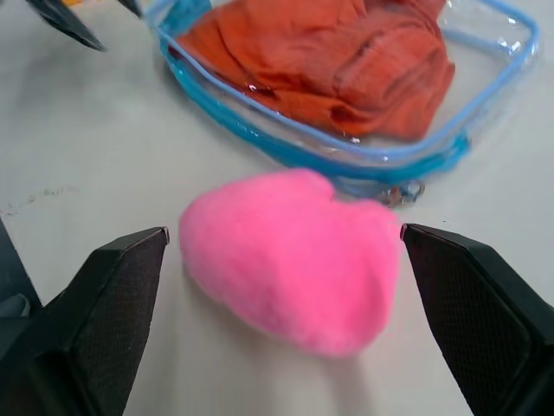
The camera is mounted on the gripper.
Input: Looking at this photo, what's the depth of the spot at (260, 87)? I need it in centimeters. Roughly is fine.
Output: Approximately 24 centimeters
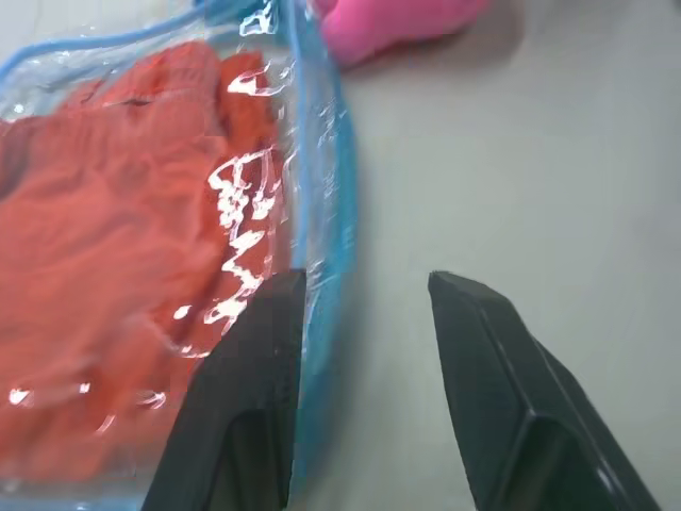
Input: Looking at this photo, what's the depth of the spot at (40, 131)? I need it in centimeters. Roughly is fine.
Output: Approximately 22 centimeters
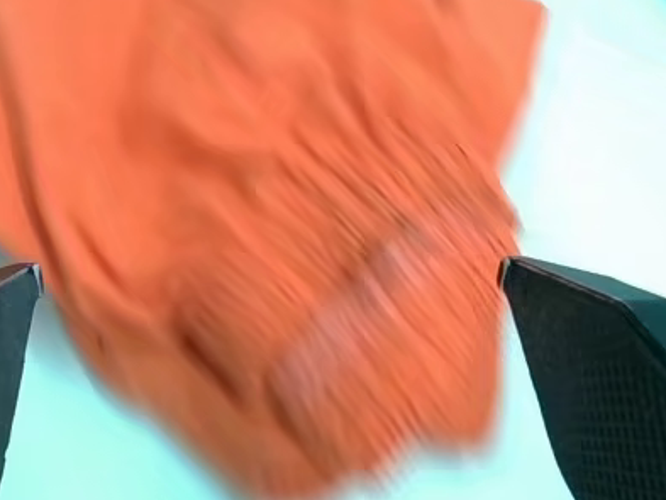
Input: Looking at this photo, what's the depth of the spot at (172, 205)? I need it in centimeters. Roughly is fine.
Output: Approximately 16 centimeters
